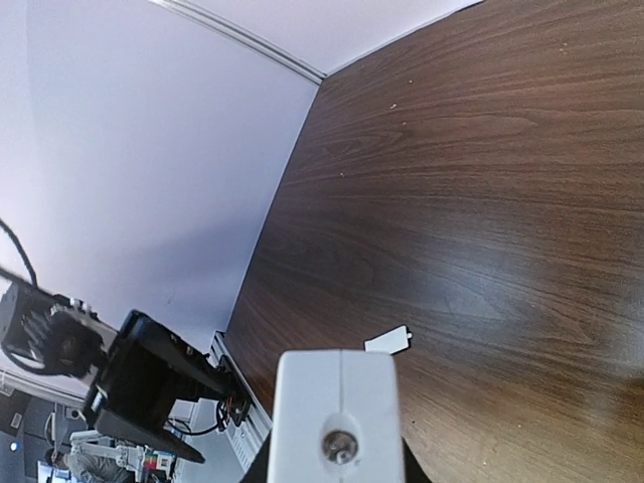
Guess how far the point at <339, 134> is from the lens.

61.9 cm

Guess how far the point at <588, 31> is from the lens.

23.4 cm

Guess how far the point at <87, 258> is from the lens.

64.5 cm

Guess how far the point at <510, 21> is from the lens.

33.4 cm

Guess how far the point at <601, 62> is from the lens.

21.9 cm

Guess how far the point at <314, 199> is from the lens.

61.1 cm

